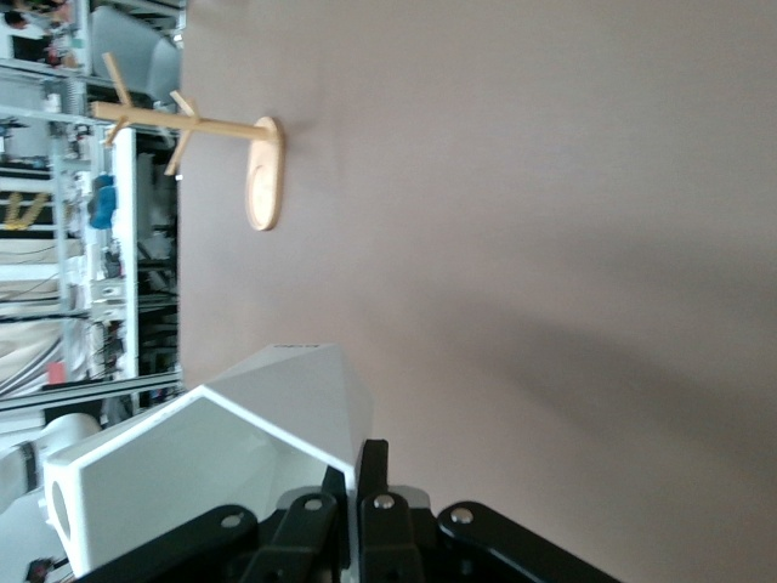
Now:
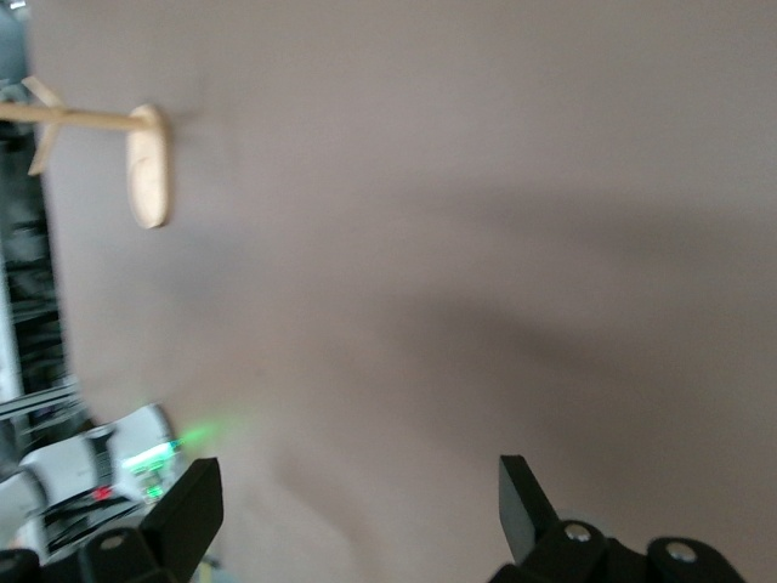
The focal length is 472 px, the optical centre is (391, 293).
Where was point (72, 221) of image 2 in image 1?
[195, 222]
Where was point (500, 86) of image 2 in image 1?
[630, 88]
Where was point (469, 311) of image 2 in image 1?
[571, 337]
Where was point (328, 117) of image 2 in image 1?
[436, 124]
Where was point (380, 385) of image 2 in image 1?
[464, 408]
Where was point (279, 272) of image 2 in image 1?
[373, 280]
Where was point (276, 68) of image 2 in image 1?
[389, 78]
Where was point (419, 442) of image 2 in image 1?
[500, 476]
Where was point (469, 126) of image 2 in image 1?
[588, 133]
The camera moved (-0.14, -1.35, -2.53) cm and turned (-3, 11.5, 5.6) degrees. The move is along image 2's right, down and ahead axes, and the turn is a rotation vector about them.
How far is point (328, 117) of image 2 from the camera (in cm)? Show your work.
Match in image 1: (436, 124)
Lens distortion: small
Corrected for the turn = (436, 124) rotated by (3, -11.5, -5.6) degrees = (323, 96)
Shift in y = 96 − 117 = -21 px
Pixels from centre = 96 − 293 = -197 px
Depth = (focal length × move down − pixels from centre × move ahead) / shift = (472 × (-1.35) − (-197) × (-2.53)) / (-21) = (-637.2 − 498.41) / (-21) = -1135.61 / (-21) = 54.1 cm
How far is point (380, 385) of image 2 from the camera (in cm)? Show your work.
Match in image 1: (464, 408)
Lens distortion: small
Corrected for the turn = (464, 408) rotated by (3, -11.5, -5.6) degrees = (378, 378)
Shift in y = 378 − 385 = -7 px, too small to triangulate
Depth by eye ≈ 57.1 cm
